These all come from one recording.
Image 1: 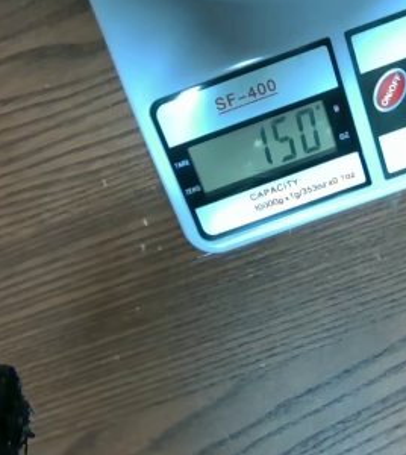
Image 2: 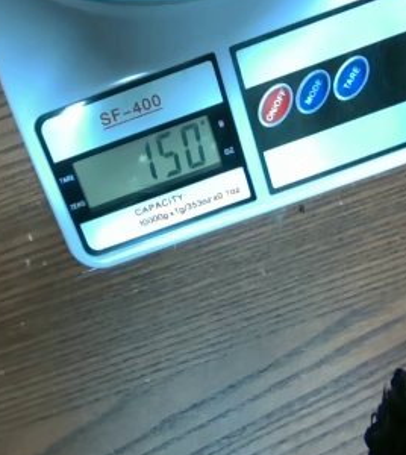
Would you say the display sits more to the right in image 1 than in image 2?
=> yes
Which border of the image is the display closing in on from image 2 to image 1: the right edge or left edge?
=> right edge
